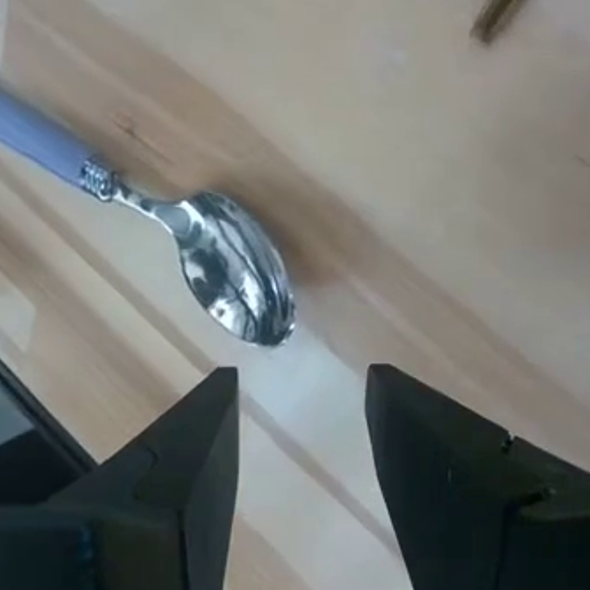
remaining fingertip advance to the spoon? I need it in millimeters.
=> 35
What's the horizontal offset of the spoon from the tool tip in this view? I need it in millimeters.
=> 14 left
If I want the jaws centered on the spoon vertically in the wrist view, how far up or down do I go? I need it in millimeters.
=> 11 up
